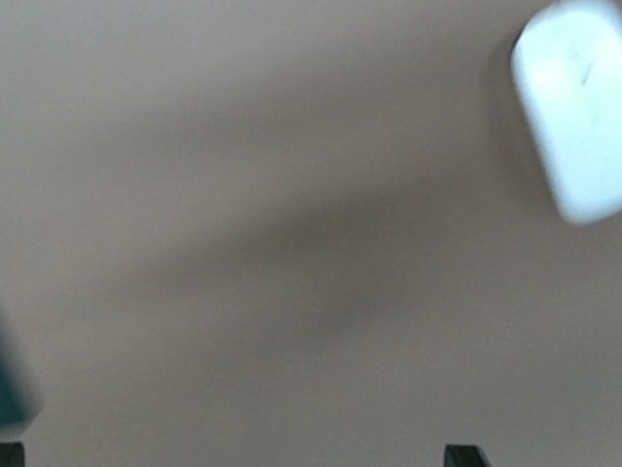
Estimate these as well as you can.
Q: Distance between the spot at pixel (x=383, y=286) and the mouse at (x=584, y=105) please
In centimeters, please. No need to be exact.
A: 14 centimetres
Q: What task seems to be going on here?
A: Possibly moving over a tabletop to reach something
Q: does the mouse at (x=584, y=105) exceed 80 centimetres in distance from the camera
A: no
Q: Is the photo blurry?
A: Yes, it is blurry.
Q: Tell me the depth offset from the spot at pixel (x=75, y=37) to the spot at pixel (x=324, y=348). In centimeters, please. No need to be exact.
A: 7 centimetres
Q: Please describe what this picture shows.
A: A blurry close view of a plain greyish-brown surface with a rounded white object like a computer mouse at the upper right, a dark teal object at the left edge, and dark gripper tips at the bottom.
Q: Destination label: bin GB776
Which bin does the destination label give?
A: The destination label gives bin GB776.
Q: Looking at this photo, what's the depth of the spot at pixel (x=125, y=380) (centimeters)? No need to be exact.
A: 41 centimetres
